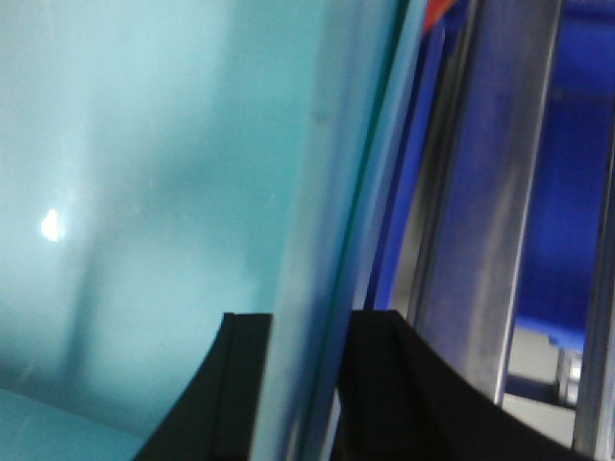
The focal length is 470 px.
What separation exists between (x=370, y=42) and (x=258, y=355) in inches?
2.67

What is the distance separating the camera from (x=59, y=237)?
0.642 feet

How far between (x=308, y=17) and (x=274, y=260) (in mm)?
94

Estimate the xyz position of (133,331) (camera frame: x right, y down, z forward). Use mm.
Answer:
(-70, 48, 192)

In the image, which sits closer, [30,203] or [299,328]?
[299,328]

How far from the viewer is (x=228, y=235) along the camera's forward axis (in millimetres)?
189

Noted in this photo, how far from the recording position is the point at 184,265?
19.1cm

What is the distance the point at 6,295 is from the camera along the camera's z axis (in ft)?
0.652

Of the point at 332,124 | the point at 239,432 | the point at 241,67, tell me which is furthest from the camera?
the point at 241,67

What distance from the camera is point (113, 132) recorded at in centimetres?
19.5

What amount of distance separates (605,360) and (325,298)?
0.204m

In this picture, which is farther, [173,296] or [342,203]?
[173,296]

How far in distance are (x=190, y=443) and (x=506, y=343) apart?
15.6 cm

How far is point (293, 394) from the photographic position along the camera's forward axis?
0.282ft

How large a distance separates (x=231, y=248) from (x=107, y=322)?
0.194 feet

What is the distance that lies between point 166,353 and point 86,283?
4.4cm

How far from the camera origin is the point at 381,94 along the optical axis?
0.099 metres

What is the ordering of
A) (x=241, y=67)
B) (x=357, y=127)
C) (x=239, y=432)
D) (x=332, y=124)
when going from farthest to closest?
(x=241, y=67) > (x=332, y=124) > (x=357, y=127) > (x=239, y=432)

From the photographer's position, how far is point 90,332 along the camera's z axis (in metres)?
0.194

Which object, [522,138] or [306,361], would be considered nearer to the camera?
[306,361]

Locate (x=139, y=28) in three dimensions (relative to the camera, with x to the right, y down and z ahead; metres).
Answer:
(-0.067, -0.074, 0.191)

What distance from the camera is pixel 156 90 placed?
0.192 meters

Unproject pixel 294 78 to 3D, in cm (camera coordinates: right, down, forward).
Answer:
(-0.5, -5.3, 18.3)
